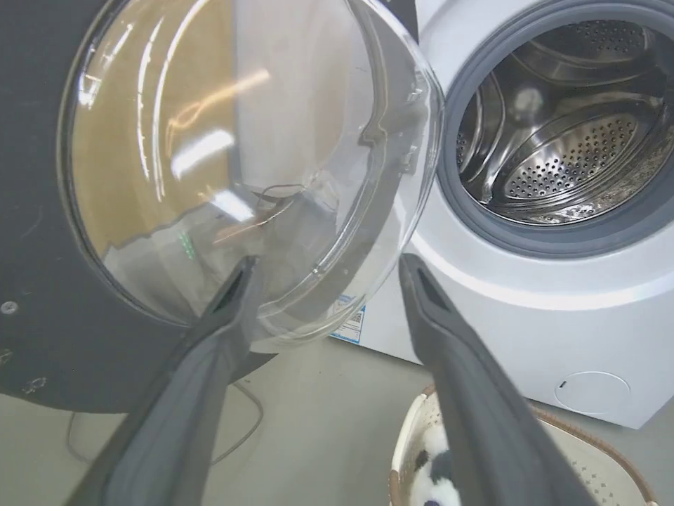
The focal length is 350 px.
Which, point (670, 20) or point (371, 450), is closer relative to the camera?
point (670, 20)

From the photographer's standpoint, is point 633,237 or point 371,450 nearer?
point 633,237

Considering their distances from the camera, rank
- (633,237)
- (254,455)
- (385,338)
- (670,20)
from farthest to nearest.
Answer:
(385,338)
(254,455)
(633,237)
(670,20)

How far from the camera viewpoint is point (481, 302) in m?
0.57

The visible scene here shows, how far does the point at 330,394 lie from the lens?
65.9 centimetres

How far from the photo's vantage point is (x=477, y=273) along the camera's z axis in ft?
1.84

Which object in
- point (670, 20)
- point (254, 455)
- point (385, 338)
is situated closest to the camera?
point (670, 20)

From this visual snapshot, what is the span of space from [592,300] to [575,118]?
40.4 cm

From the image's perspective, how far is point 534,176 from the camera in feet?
2.52

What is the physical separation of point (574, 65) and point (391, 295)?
573 millimetres

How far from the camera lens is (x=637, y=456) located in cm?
58.5

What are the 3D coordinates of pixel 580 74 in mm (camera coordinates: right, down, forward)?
(477, -348, 640)

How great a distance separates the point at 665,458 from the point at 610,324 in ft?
1.06

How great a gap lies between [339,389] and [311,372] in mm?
69

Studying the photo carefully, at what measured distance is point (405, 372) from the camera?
27.62 inches

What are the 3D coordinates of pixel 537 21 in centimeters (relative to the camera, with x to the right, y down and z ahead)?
(23.1, -26.7, 37.6)

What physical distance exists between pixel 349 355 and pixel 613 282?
486mm

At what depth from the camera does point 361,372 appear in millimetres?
703

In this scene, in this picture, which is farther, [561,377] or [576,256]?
[561,377]

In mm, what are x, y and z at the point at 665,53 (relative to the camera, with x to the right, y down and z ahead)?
(388, -236, 372)

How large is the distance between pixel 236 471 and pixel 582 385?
597 millimetres

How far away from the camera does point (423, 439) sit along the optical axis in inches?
19.08

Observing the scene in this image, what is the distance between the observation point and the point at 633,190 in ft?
1.57
